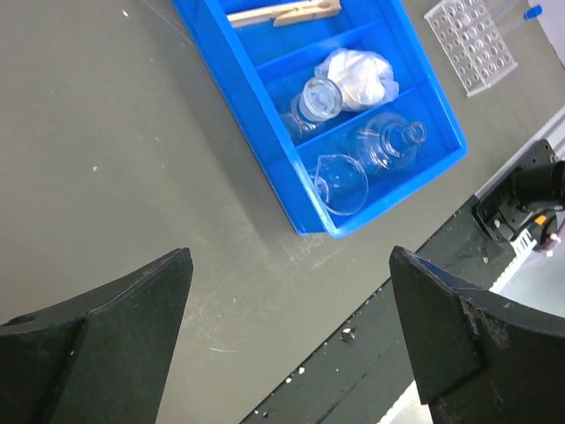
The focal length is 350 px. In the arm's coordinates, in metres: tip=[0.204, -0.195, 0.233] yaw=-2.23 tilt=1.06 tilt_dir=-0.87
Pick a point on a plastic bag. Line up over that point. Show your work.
Plastic bag: pixel (364, 75)
Spot straight below the gripper: (217, 262)
Gap right in the image ≈ 0.144 m
Gap up in the image ≈ 0.201 m
Image right, in the arm's axes = (cos(yaw), sin(yaw)) = (cos(-2.23), sin(-2.23)) = (-0.612, -0.790)
Image up, in the arm's axes = (-sin(yaw), cos(yaw)) = (0.790, -0.612)
Move = gap right · image right + gap up · image up = 0.144 · (-0.612, -0.790) + 0.201 · (0.790, -0.612) = (0.071, -0.237) m
New position = tip + move = (0.204, -0.195) + (0.071, -0.237) = (0.275, -0.432) m
Distance to move = √(0.071² + (-0.237)²) = 0.247 m
Lined up before moving (within 0.02 m)? 0.247 ≥ 0.02, so no
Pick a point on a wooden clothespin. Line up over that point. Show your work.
Wooden clothespin: pixel (295, 12)
Spot straight below the gripper: (217, 262)
Gap right in the image ≈ 0.075 m
Gap up in the image ≈ 0.282 m
Image right, in the arm's axes = (cos(yaw), sin(yaw)) = (cos(-2.23), sin(-2.23)) = (-0.612, -0.790)
Image up, in the arm's axes = (-sin(yaw), cos(yaw)) = (0.790, -0.612)
Move = gap right · image right + gap up · image up = 0.075 · (-0.612, -0.790) + 0.282 · (0.790, -0.612) = (0.177, -0.232) m
New position = tip + move = (0.204, -0.195) + (0.177, -0.232) = (0.381, -0.427) m
Distance to move = √(0.177² + (-0.232)²) = 0.292 m
Lined up before moving (within 0.02 m)? 0.292 ≥ 0.02, so no
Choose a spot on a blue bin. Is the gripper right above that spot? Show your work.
Blue bin: pixel (252, 71)
Spot straight below the gripper: (217, 262)
Gap right in the image ≈ 0.011 m
Gap up in the image ≈ 0.160 m
Image right, in the arm's axes = (cos(yaw), sin(yaw)) = (cos(-2.23), sin(-2.23)) = (-0.612, -0.790)
Image up, in the arm's axes = (-sin(yaw), cos(yaw)) = (0.790, -0.612)
Move = gap right · image right + gap up · image up = 0.011 · (-0.612, -0.790) + 0.160 · (0.790, -0.612) = (0.120, -0.107) m
New position = tip + move = (0.204, -0.195) + (0.120, -0.107) = (0.324, -0.302) m
Distance to move = √(0.120² + (-0.107)²) = 0.161 m
Lined up (within 0.02 m)? 0.161 ≥ 0.02, so no
